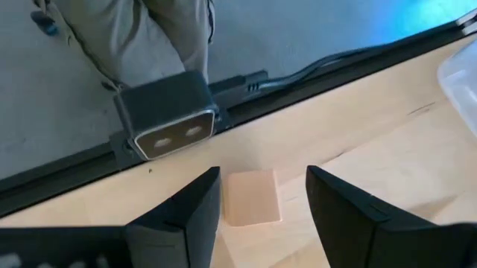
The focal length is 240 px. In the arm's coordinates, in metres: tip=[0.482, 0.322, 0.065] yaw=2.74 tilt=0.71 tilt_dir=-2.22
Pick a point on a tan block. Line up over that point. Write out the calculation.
Tan block: at (253, 197)
Going straight down, the gripper lands at: (249, 184)
Offset right in the image ~ 0.002 m
Offset up in the image ~ -0.008 m
Image right, in the arm's axes = (cos(yaw), sin(yaw)) = (cos(2.74), sin(2.74)) = (-0.920, 0.391)
Image up, in the arm's axes = (-sin(yaw), cos(yaw)) = (-0.391, -0.920)
Move = offset right * image right + offset up * image up = 0.002 * (-0.920, 0.391) + (-0.008) * (-0.391, -0.920) = (0.001, 0.008) m
New position = tip + move = (0.482, 0.322) + (0.001, 0.008) = (0.483, 0.330) m
Length of the move = sqrt(0.001**2 + 0.008**2) = 0.008 m
Lined up before the move (within 0.02 m)? 0.008 < 0.02, so yes
